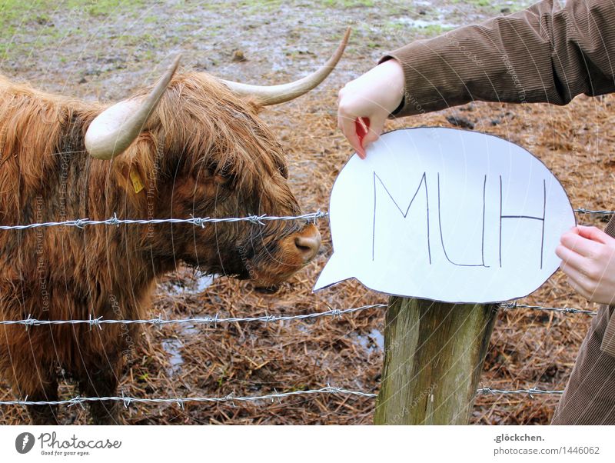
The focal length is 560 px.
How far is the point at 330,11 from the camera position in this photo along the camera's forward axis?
574cm

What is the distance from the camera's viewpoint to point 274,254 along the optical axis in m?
2.84

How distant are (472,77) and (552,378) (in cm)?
294

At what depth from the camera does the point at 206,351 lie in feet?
13.7

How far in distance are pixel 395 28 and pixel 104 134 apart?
10.4 feet

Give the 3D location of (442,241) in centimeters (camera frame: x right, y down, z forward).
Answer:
(43, 3, 177)

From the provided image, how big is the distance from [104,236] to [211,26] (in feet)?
14.0

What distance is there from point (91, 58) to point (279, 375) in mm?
4913

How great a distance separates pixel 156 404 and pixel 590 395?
9.09 ft

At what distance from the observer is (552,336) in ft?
13.9

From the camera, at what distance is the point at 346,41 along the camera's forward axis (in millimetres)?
2131

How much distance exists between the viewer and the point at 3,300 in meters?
2.77

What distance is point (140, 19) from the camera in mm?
6613

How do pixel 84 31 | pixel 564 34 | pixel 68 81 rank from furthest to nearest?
1. pixel 84 31
2. pixel 68 81
3. pixel 564 34

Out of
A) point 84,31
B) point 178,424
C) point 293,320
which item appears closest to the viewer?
point 178,424

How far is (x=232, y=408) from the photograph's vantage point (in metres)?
3.75

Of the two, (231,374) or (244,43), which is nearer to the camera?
(231,374)

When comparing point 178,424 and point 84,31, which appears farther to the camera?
point 84,31

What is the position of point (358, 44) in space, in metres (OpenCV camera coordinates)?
(0.53, -1.94, 5.79)

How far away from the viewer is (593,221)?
4742mm

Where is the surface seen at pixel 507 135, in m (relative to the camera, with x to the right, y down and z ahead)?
(1.79, -0.86, 4.99)

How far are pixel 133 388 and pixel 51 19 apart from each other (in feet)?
19.3

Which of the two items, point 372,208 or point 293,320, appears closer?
point 372,208
